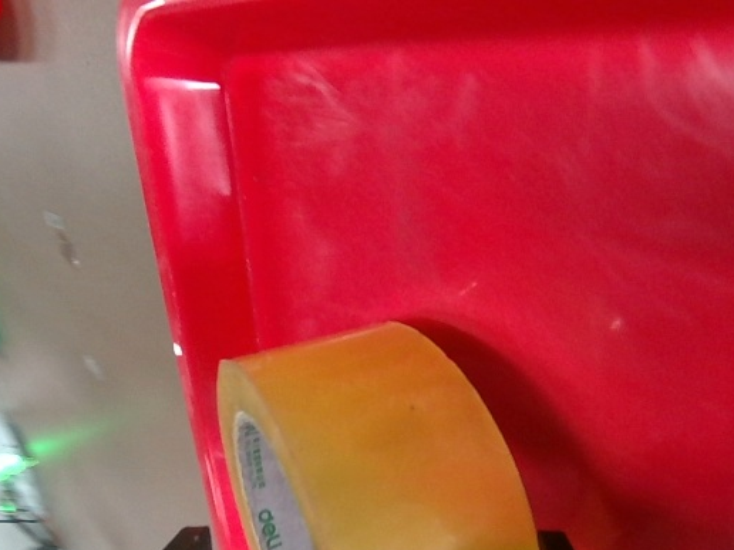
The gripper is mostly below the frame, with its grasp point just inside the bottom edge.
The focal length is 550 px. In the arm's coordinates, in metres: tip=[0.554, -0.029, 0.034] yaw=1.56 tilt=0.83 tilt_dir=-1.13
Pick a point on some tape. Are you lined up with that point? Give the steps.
Tape: pixel (379, 489)
Where the gripper would land if lowered straight down: (459, 482)
Offset right in the image: about 0.022 m (measured parallel to the ground, though from here the point appears left of the landing spot)
Offset up in the image: about 0.045 m
Image right, in the arm's axes = (cos(yaw), sin(yaw)) = (cos(1.56), sin(1.56)) = (0.011, 1.000)
Image up, in the arm's axes = (-sin(yaw), cos(yaw)) = (-1.000, 0.011)
Move = offset right * image right + offset up * image up = 0.022 * (0.011, 1.000) + 0.045 * (-1.000, 0.011) = (-0.045, 0.022) m
Target = tip + move = (0.554, -0.029) + (-0.045, 0.022) = (0.509, -0.007) m
Distance to move = sqrt((-0.045)^2 + 0.022^2) = 0.050 m
Lined up (within 0.02 m)? 0.050 >= 0.02, so no
